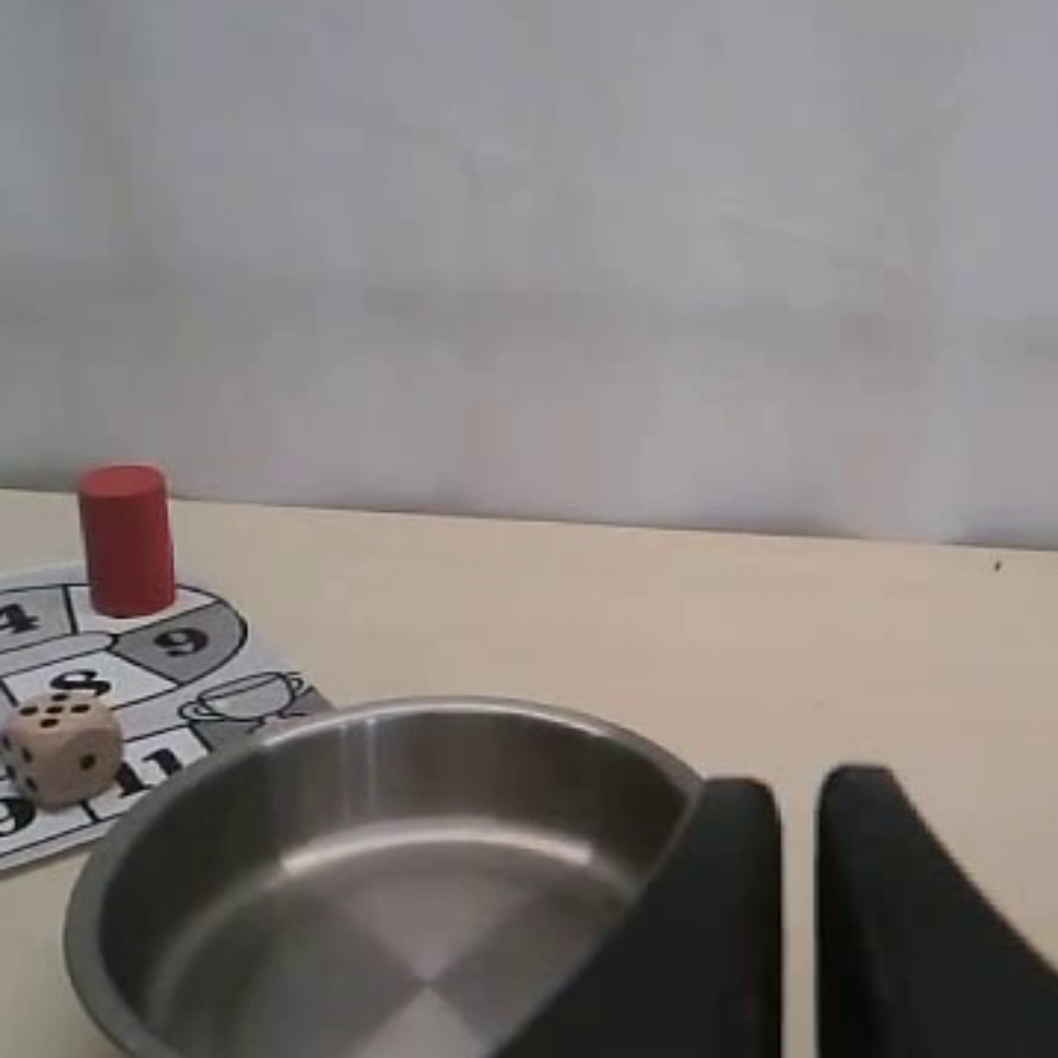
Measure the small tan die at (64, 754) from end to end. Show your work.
Actual size ≈ 3.7 cm
Opposite edges: (46, 698), (80, 801)
Size in pixels = sqrt((80 - 46)^2 + (801 - 698)^2) = 108 px
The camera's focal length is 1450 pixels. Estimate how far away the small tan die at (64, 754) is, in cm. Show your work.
Depth = focal length * actual size / size in pixels = 1450 * 3.7 / 108 = 49.7 cm
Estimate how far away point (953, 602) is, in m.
0.67
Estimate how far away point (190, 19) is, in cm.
62.4
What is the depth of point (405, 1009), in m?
0.41
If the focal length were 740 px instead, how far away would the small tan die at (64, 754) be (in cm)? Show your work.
Depth = focal length * actual size / size in pixels = 740 * 3.7 / 108 = 25.4 cm
